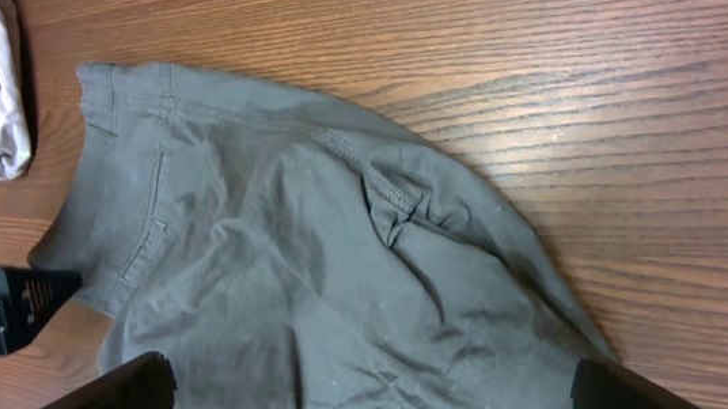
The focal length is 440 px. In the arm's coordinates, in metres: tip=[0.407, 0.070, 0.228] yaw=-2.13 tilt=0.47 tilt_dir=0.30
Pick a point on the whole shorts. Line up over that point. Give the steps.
Whole shorts: at (308, 273)
Going straight down, the gripper lands at: (489, 229)
Offset right in the picture ≈ -0.137 m
Offset up in the picture ≈ -0.043 m
Picture right, in the arm's axes = (cos(yaw), sin(yaw)) = (cos(-2.13), sin(-2.13)) = (-0.531, -0.848)
Picture up, in the arm's axes = (-sin(yaw), cos(yaw)) = (0.848, -0.531)
Move = offset right · picture right + offset up · picture up = -0.137 · (-0.531, -0.848) + (-0.043) · (0.848, -0.531) = (0.036, 0.139) m
New position = tip + move = (0.407, 0.070) + (0.036, 0.139) = (0.443, 0.209) m
Length of the move = √(0.036² + 0.139²) = 0.144 m
Lined up before the move (within 0.02 m)? 0.144 ≥ 0.02, so no
